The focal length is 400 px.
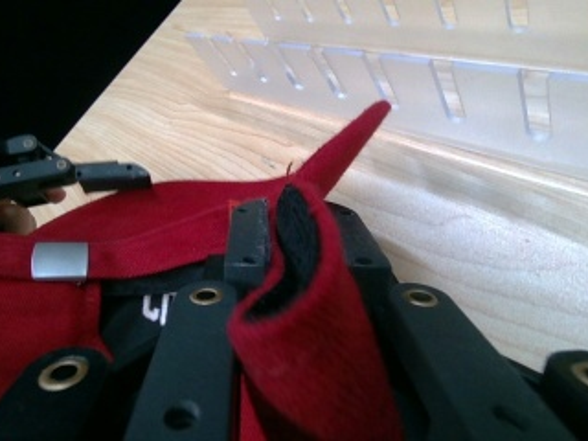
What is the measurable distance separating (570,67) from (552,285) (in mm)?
125

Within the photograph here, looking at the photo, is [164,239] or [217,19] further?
[217,19]

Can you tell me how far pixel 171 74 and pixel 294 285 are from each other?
0.43 m

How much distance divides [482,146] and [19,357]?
22.9 cm

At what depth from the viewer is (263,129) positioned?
0.33 meters

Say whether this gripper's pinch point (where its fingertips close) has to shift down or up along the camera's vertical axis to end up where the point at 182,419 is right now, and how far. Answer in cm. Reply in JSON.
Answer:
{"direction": "down", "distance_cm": 1.9}

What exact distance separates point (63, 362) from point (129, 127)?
1.378ft

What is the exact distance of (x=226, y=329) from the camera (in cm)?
6.5

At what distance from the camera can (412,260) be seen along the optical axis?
0.22 meters

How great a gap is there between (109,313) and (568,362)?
0.427 ft

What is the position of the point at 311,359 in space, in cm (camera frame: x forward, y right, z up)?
(6.2, 0.3, -2.1)

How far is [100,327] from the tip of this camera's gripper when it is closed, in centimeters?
7.5

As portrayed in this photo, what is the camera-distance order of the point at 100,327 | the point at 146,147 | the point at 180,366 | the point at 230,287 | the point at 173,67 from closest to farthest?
the point at 180,366, the point at 230,287, the point at 100,327, the point at 146,147, the point at 173,67

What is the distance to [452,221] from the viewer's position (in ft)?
0.73

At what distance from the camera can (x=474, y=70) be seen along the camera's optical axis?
0.18 m

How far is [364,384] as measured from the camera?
0.06 meters

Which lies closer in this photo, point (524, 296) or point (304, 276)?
point (304, 276)

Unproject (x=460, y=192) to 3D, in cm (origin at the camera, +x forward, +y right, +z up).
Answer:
(22.8, 9.1, 1.6)

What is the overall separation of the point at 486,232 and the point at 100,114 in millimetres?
451

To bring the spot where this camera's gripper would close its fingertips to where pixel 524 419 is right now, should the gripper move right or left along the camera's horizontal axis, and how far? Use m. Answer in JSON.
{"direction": "right", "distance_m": 0.028}

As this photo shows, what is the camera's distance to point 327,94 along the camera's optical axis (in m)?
0.28

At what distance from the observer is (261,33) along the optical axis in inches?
15.54

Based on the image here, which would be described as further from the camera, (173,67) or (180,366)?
(173,67)

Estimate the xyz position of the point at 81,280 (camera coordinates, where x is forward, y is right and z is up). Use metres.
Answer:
(0.129, -0.072, -0.020)

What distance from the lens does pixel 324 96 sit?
28.0 cm

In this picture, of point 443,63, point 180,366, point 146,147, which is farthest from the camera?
point 146,147

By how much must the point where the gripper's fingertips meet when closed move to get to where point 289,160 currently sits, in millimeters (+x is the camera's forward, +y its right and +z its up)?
(185, -3, 51)
